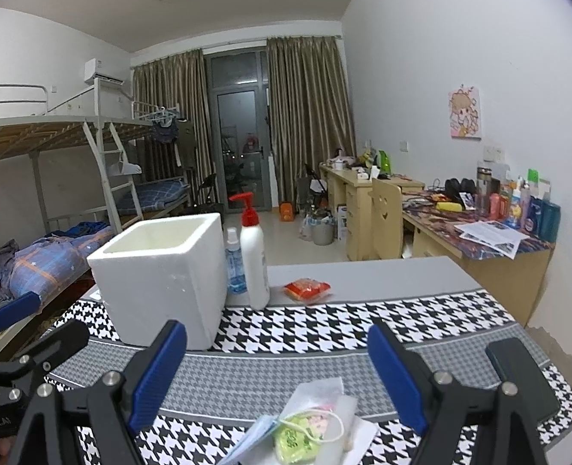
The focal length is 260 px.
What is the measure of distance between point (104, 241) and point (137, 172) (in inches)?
24.22

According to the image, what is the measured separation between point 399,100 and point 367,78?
3.065 feet

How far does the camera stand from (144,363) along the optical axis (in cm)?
7.5

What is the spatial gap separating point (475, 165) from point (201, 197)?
9.831ft

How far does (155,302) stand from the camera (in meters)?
0.315

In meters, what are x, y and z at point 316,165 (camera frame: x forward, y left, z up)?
(3.757, -0.450, 0.985)

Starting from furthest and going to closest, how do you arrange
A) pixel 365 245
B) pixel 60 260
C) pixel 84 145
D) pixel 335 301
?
1. pixel 84 145
2. pixel 365 245
3. pixel 60 260
4. pixel 335 301

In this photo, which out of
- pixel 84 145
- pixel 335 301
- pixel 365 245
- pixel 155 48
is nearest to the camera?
pixel 335 301

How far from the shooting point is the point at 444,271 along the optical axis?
52.2cm

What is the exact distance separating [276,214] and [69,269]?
121.00 inches

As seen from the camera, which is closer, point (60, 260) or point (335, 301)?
point (335, 301)

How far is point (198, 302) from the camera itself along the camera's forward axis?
318 millimetres

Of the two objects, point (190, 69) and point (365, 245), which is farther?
point (190, 69)

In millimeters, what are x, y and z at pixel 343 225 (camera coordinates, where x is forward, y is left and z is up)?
(2671, -594, 72)

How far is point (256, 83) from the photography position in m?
3.555

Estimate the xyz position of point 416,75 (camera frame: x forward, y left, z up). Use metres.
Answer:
(1.580, -1.011, 1.226)

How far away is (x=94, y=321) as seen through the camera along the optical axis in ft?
1.320

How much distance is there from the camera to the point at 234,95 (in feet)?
11.864

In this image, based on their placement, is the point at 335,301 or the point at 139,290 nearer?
the point at 139,290

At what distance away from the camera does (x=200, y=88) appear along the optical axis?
337.8cm

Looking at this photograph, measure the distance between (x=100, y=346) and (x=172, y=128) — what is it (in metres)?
2.969

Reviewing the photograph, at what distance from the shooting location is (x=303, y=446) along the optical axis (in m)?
0.182

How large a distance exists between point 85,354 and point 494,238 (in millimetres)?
1121
